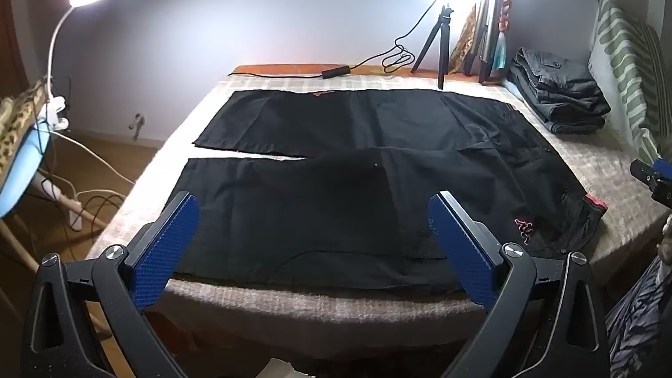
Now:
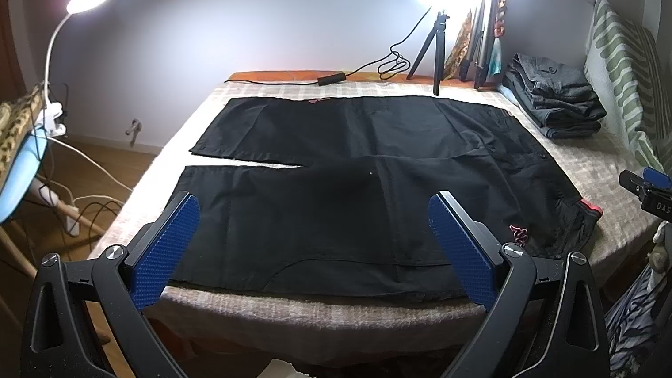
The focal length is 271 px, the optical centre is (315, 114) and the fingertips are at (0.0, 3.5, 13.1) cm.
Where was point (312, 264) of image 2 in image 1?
[318, 256]
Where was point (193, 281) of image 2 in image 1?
[196, 273]
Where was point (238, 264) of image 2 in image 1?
[243, 255]
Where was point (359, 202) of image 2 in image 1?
[365, 193]
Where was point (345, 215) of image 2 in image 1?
[351, 206]
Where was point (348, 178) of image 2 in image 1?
[353, 169]
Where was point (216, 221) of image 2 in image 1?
[220, 212]
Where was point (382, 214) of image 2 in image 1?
[388, 206]
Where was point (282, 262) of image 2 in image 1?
[287, 254]
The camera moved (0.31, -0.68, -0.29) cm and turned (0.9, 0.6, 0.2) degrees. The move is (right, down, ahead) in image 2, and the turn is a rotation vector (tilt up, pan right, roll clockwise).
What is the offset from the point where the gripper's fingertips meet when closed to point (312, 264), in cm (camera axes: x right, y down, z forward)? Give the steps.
In image 1: (318, 256)
Lens distortion: too large to triangulate
Depth ~ 24.5 cm
Right of the camera ~ -0.3 cm
Down from the camera ~ 15.3 cm
Offset = (right, down, depth) - fingertips = (-0.3, 15.3, 24.5) - (0.0, 3.5, 13.1) = (-0.3, 11.8, 11.4) cm
Is that point where the fingertips would close? no
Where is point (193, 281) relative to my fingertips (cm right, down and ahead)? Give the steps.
In image 1: (196, 273)
Lens distortion: too large to triangulate
Depth ~ 22.0 cm
Right of the camera ~ -12.7 cm
Down from the camera ~ 17.3 cm
Offset = (right, down, depth) - fingertips = (-12.7, 17.3, 22.0) - (0.0, 3.5, 13.1) = (-12.7, 13.8, 8.9) cm
Is that point where the fingertips would close? no
